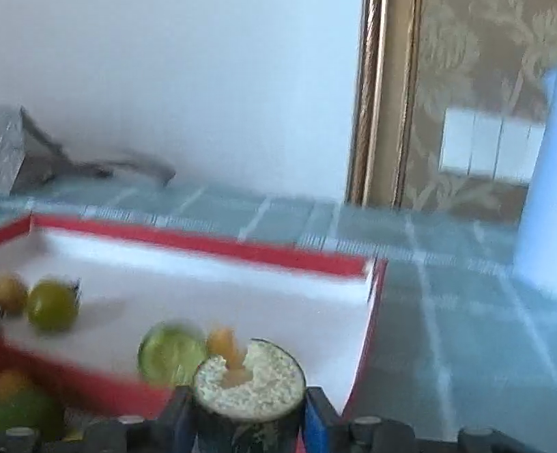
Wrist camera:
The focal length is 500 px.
Q: Guess how far the point at (444, 384) is from the lens. I need it in cm. Round it. Answer in JSON.
A: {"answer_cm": 30}
Q: Looking at this photo, is the point at (134, 59) farther from the camera than the point at (370, 255)? Answer in JSON.
A: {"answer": true}
Q: Is the point at (285, 117) less than 40 cm out from the lens? Answer in JSON.
A: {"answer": false}
Q: Distance of the point at (220, 395) from the lens? I need it in cm. Round it. Answer in JSON.
A: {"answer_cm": 13}
Q: From where this photo was taken, how far away is the point at (470, 404)? I need it in cm. Round it. Answer in JSON.
A: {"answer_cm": 28}
Q: Tell me if the point at (136, 40) is beyond 40 cm from the camera. Answer in JSON.
A: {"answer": true}
